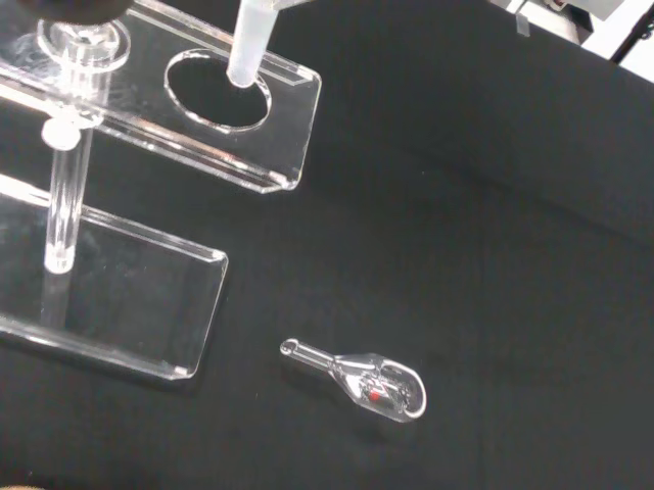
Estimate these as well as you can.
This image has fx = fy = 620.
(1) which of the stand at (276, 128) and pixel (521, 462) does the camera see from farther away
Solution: The farther one is pixel (521, 462).
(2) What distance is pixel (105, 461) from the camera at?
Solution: It's roughly 34.8 centimeters from the lens.
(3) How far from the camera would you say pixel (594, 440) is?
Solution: About 49.9 centimeters.
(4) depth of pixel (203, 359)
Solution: About 40.2 centimeters.
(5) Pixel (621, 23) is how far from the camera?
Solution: It's about 112.9 centimeters away.
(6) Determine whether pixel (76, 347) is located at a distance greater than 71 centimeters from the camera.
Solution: no
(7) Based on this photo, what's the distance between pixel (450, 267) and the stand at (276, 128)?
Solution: The distance is about 30.2 centimeters.
